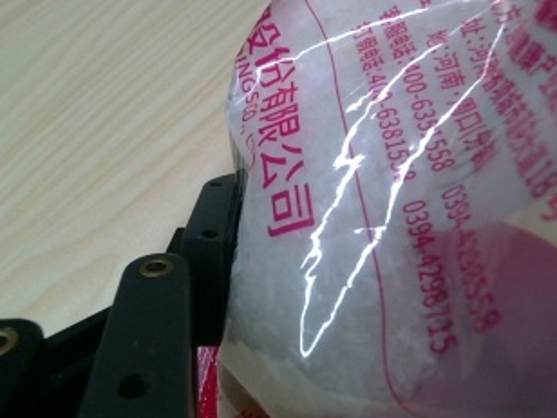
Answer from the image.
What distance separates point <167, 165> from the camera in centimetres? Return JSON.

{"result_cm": 16.6}

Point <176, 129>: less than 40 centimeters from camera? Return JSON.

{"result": true}

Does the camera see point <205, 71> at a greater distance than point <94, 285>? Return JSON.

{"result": true}

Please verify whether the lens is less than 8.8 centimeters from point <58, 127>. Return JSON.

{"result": false}

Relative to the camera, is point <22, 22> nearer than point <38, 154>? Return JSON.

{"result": false}

